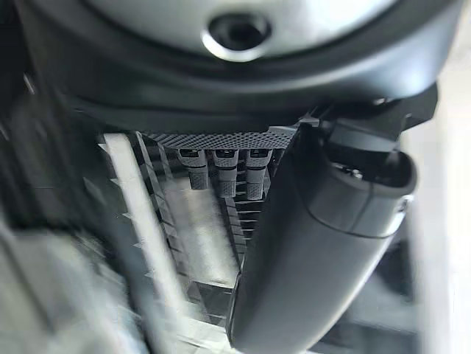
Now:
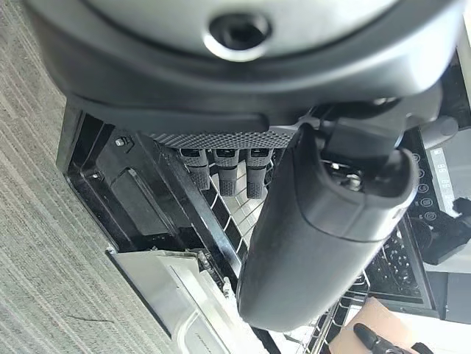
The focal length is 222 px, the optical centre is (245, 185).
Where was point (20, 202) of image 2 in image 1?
out of view
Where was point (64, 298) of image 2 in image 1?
out of view
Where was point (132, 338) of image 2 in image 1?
out of view
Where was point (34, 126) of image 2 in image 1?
out of view
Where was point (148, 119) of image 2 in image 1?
on the gripper
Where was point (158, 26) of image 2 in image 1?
on the gripper
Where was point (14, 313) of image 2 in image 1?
out of view
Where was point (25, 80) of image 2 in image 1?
out of view
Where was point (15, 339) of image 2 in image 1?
out of view
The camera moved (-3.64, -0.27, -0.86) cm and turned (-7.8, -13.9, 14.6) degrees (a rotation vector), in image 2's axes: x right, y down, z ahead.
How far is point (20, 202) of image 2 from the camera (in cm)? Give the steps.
In image 1: out of view, so can't triangulate
Estimated depth ≈ 50.1 cm
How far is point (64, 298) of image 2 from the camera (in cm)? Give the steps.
In image 1: out of view, so can't triangulate
Estimated depth ≈ 52.5 cm
